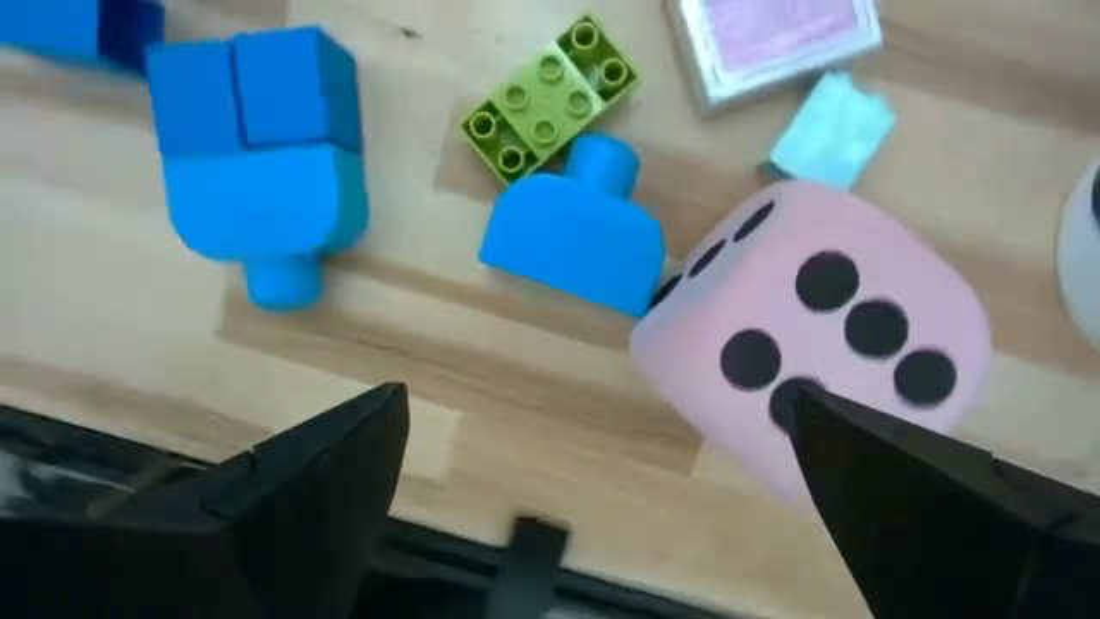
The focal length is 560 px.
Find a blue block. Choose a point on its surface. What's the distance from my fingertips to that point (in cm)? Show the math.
Where the fingertips would meet: at (604, 406), depth ≈ 10.9 cm
Blue block: at (576, 224), depth ≈ 19.9 cm
Forward = object depth - fingertip depth = 19.9 - 10.9 = 9.0 cm
Right of the fingertips ≈ -0.1 cm
Down from the fingertips ≈ -4.9 cm
Total distance = √(forward² + right² + down²) = √(9.0² + (-0.1)² + (-4.9)²) = 10.2 cm
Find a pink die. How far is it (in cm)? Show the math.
Pixel: (817, 336)
Edges: (726, 453), (911, 234)
Apparent size = √((911 - 726)² + (453 - 234)²) = 287 px
Real size ≈ 7.8 cm
Depth = focal length · real size / apparent size = 560 · 7.8 / 287 = 15.2 cm
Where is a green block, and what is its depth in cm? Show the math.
Pixel: (549, 95)
Edges: (483, 159), (614, 47)
Apparent size = √((614 - 483)² + (159 - 47)²) = 172 px
Real size ≈ 6.3 cm
Depth = focal length · real size / apparent size = 560 · 6.3 / 172 = 20.5 cm
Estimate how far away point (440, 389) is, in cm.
23.6
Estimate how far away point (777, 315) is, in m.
0.151
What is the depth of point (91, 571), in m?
0.042
